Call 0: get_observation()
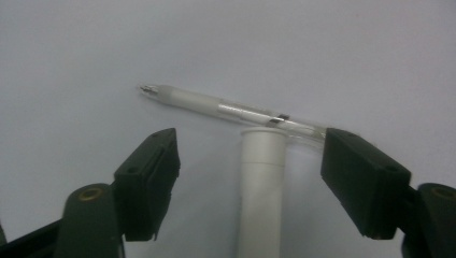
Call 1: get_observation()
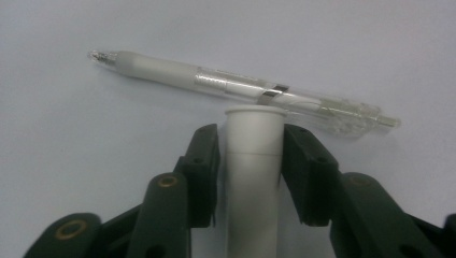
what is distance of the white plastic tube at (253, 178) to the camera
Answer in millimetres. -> About 81 mm from the camera.
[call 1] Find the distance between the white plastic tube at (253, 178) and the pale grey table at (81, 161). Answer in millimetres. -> Roughly 85 mm.
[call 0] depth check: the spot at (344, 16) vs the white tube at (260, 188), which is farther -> The spot at (344, 16), it's more distant.
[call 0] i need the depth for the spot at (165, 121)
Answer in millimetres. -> Maybe 146 mm.
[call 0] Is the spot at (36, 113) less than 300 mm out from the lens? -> yes
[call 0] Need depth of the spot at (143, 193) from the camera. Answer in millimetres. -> It's roughly 66 mm from the lens.
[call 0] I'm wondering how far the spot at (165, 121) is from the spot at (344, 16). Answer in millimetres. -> That's roughly 148 mm.
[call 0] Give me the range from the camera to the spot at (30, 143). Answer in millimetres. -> Around 143 mm.
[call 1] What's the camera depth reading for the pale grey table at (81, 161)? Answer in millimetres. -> It's roughly 111 mm from the lens.
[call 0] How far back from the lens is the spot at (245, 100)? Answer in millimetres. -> Somewhere near 150 mm.
